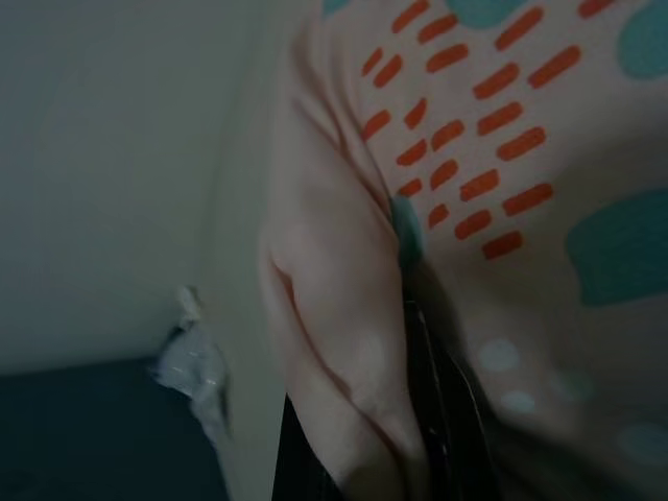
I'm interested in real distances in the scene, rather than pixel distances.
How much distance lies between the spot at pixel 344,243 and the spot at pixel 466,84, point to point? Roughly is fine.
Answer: 39 mm
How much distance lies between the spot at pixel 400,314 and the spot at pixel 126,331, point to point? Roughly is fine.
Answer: 873 mm
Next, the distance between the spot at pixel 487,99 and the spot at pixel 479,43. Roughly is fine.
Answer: 13 mm
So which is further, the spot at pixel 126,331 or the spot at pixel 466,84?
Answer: the spot at pixel 126,331
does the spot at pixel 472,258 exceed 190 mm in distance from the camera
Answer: no
